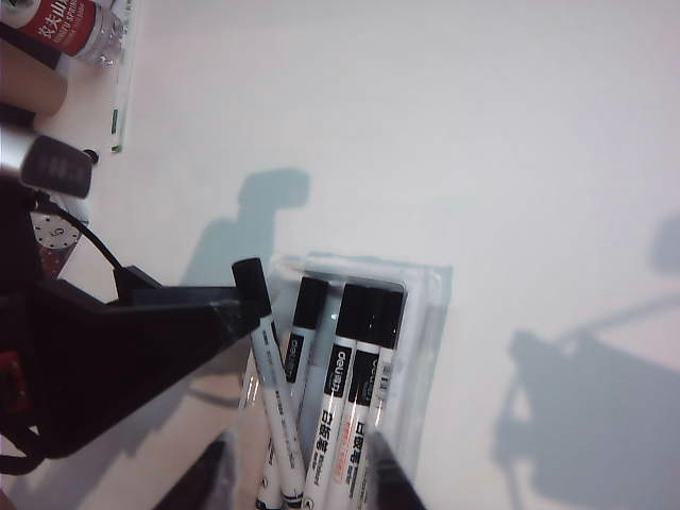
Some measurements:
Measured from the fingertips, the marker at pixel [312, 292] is 20 cm away.
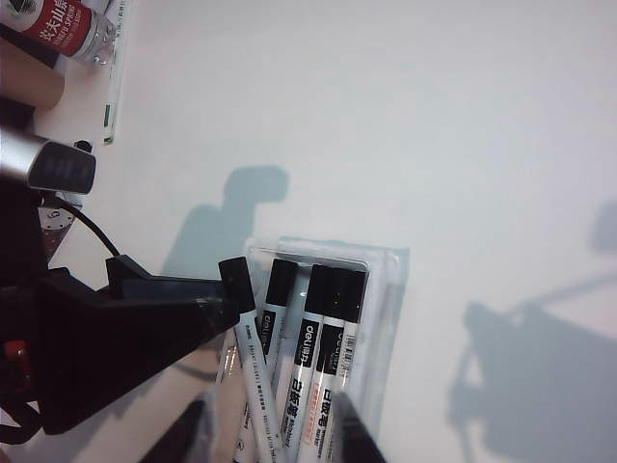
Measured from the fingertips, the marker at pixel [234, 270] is 16 cm away.
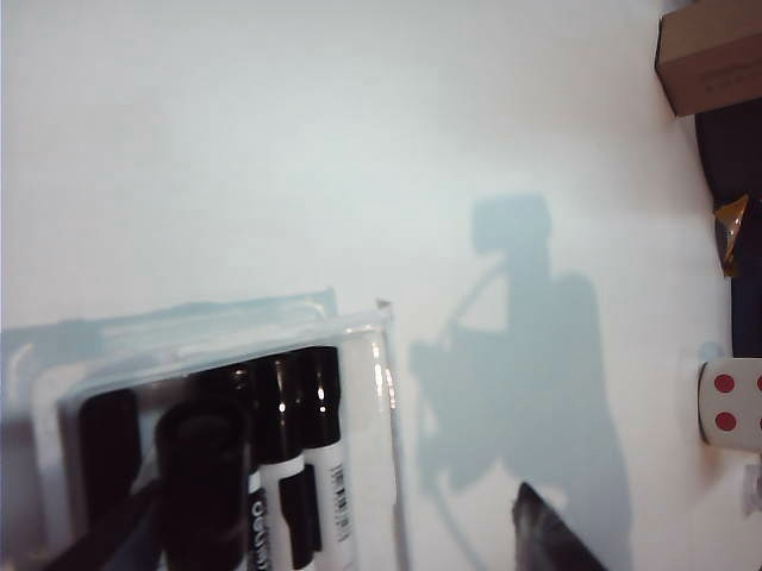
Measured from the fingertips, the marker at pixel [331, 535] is 9 cm away.
